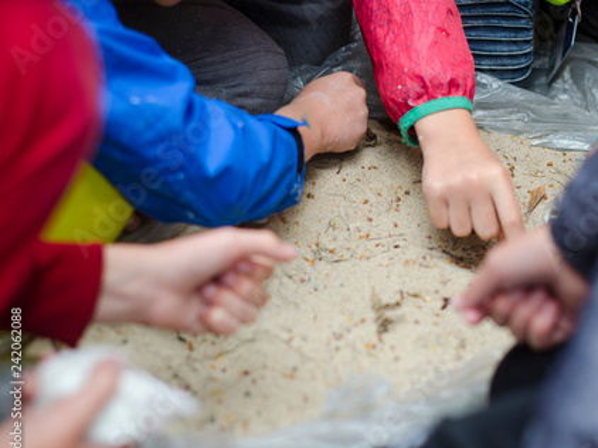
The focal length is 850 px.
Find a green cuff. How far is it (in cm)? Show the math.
Position in the image: (428, 111)
Opposite edges: (400, 129), (465, 97)
Size in the image = sqrt((465 - 400)^2 + (129 - 97)^2) = 72 px
True size ≈ 8.0 cm
Depth = focal length * true size / size in the image = 850 * 8.0 / 72 = 94.4 cm
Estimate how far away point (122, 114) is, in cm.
73.7
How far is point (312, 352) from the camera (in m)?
0.822
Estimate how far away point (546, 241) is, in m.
0.682
